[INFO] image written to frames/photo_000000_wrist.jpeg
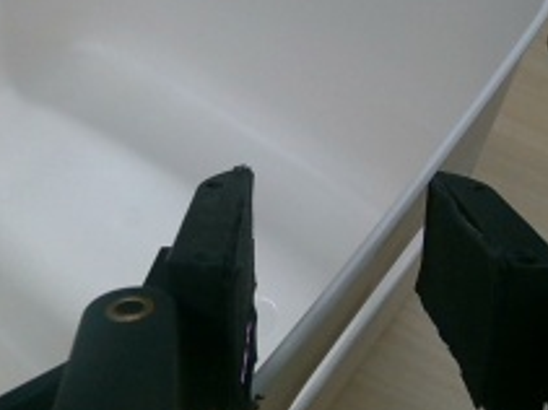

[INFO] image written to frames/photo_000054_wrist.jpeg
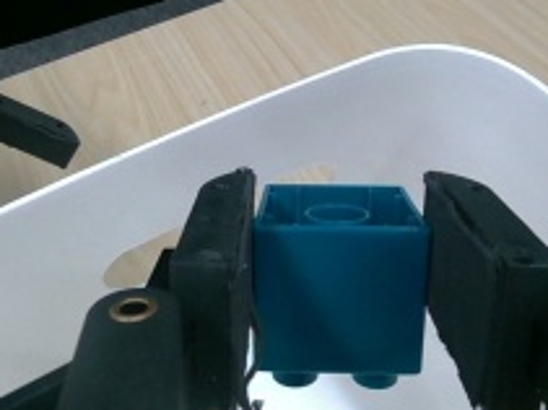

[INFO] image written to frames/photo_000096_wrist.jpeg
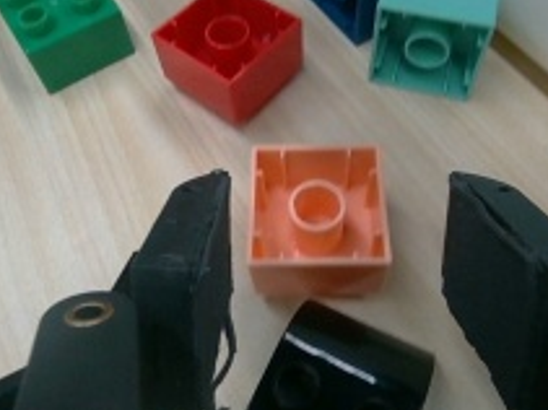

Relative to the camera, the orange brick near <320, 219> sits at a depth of one hundred thirty-nine millimetres.
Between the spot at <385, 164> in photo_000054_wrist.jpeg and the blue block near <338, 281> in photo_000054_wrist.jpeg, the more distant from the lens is the spot at <385, 164> in photo_000054_wrist.jpeg.
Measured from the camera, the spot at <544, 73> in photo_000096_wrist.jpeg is one hundred seventy-five millimetres away.
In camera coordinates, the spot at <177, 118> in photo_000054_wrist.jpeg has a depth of three hundred fifty-five millimetres.
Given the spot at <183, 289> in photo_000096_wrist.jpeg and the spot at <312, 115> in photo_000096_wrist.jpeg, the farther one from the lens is the spot at <312, 115> in photo_000096_wrist.jpeg.
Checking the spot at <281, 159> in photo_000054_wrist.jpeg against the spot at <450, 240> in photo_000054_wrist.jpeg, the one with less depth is the spot at <450, 240> in photo_000054_wrist.jpeg.
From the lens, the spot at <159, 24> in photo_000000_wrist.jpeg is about two hundred eighty-four millimetres away.
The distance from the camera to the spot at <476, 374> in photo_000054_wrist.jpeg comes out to seventy-eight millimetres.
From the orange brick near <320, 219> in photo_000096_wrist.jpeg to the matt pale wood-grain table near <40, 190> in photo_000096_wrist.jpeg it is eighty-three millimetres.
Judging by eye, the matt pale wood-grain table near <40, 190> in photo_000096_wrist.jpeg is one hundred sixty-five millimetres from the camera.
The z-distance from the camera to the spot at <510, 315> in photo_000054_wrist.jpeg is seventy-two millimetres.
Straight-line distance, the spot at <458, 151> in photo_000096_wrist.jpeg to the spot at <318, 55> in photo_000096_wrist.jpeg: fifty-six millimetres.
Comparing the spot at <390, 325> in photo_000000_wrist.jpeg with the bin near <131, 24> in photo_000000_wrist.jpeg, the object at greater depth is the bin near <131, 24> in photo_000000_wrist.jpeg.
